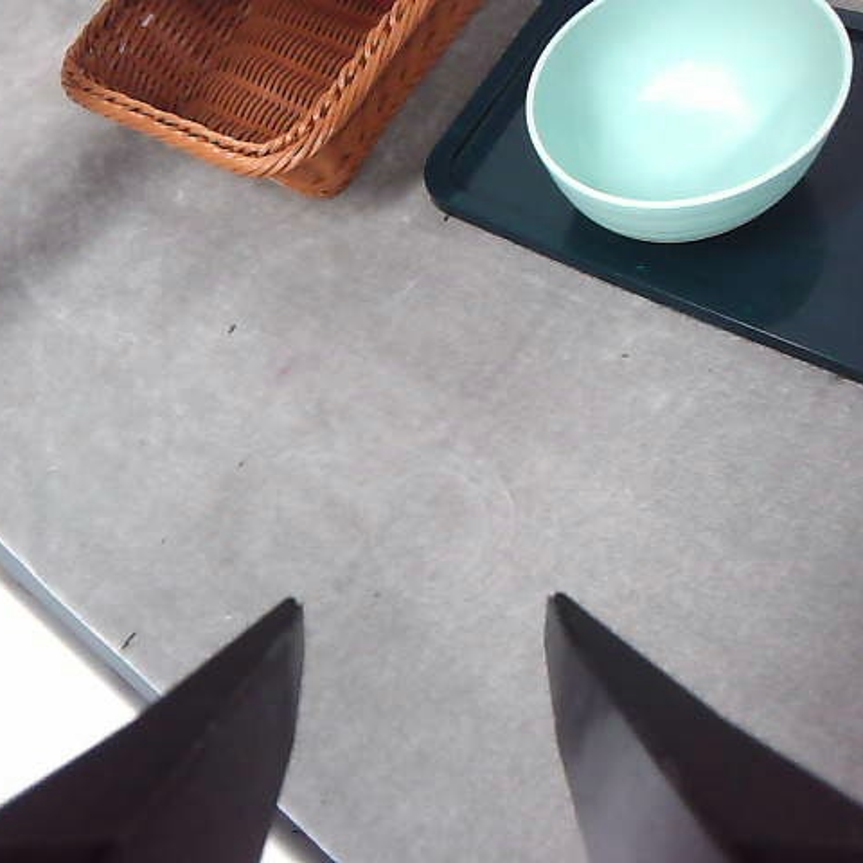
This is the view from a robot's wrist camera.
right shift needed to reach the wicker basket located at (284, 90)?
nope
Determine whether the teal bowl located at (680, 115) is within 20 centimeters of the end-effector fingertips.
nope
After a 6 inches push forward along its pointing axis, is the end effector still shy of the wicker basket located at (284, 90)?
yep
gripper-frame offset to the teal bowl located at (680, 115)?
right 117 millimeters, up 71 millimeters and forward 290 millimeters
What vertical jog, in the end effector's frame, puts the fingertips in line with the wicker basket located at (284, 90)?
up 84 millimeters
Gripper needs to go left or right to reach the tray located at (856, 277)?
right
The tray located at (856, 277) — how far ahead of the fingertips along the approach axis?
216 millimeters
